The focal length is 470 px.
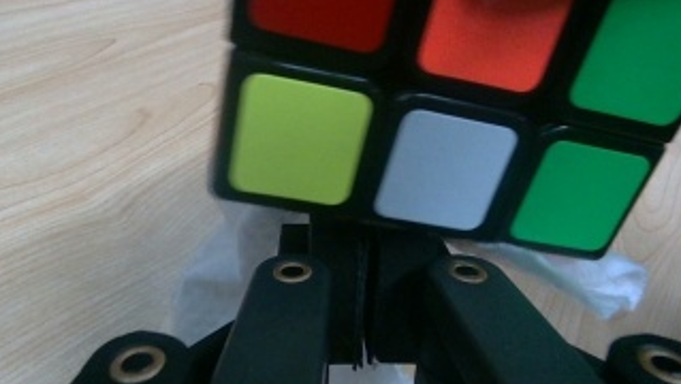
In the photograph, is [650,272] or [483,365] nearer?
[483,365]

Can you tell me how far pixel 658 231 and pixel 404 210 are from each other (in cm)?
27.0

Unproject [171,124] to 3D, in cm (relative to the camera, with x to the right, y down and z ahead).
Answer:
(-8.2, -3.3, 22.0)

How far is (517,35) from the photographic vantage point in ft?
0.141

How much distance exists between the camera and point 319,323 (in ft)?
0.242

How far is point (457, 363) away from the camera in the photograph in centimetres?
7.6

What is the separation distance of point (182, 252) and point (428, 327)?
113 millimetres

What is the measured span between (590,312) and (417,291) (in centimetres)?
15.1

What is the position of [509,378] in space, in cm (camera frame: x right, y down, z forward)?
(2.2, 2.5, 6.4)

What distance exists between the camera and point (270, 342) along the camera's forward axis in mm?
69

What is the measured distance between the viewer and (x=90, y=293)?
154 millimetres

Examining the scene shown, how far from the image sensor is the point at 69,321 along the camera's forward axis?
0.146 metres

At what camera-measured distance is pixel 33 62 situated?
0.224 m

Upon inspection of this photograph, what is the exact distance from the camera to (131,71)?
9.40 inches

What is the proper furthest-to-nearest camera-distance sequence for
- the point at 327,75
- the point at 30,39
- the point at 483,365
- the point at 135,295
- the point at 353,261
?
the point at 30,39
the point at 135,295
the point at 353,261
the point at 483,365
the point at 327,75

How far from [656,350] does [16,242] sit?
0.185 meters
